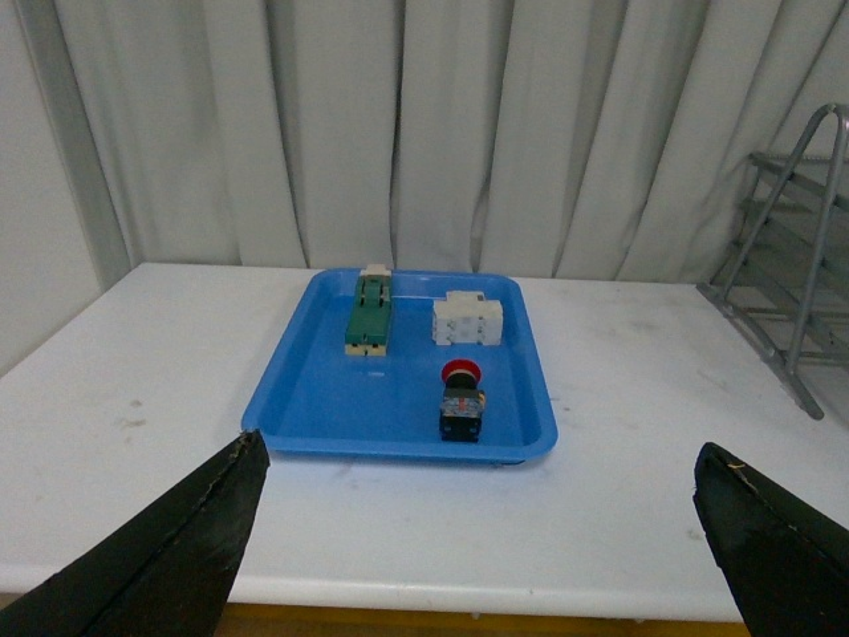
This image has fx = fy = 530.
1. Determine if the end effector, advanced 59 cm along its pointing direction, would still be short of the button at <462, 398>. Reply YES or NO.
NO
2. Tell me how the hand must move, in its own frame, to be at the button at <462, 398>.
right by 2.5 cm, down by 21.6 cm, forward by 29.0 cm
